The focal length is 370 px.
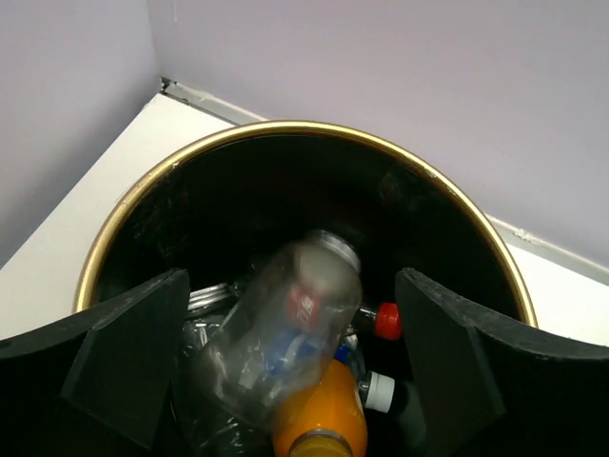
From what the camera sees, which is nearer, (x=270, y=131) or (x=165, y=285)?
(x=165, y=285)

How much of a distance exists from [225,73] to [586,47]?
427 mm

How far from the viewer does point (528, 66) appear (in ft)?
1.267

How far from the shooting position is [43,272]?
406 mm

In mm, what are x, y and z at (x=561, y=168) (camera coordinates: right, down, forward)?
(324, -84, 469)

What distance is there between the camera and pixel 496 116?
1.456 feet

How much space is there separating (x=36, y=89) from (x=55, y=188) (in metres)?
0.132

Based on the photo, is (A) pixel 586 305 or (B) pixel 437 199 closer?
(B) pixel 437 199

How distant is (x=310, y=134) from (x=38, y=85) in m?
0.326

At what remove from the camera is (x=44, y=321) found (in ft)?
1.257

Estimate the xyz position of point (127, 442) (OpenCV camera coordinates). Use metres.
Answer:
(-0.049, 0.056, 0.099)

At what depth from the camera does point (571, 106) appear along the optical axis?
0.404 metres

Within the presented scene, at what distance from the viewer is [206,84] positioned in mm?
562

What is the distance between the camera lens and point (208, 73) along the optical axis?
1.782ft

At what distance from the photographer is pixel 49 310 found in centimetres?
38.9

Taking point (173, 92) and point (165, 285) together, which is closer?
point (165, 285)

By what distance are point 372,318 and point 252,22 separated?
0.379 m
